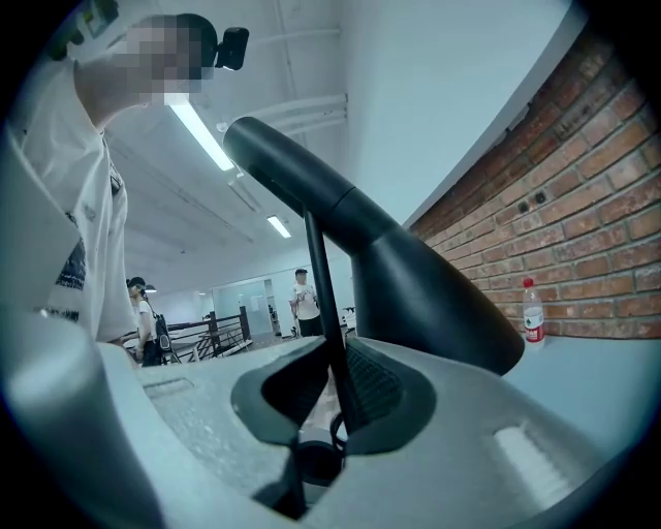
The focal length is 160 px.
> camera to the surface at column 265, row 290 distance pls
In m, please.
Roughly 5.385 m.
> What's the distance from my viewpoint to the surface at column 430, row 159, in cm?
That's 53.1 cm.
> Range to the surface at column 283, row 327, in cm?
452.8 cm.
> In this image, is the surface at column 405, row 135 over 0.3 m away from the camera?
yes
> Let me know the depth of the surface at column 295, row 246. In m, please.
Close to 4.987 m.
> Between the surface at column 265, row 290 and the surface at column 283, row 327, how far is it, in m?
Looks like 1.578 m.
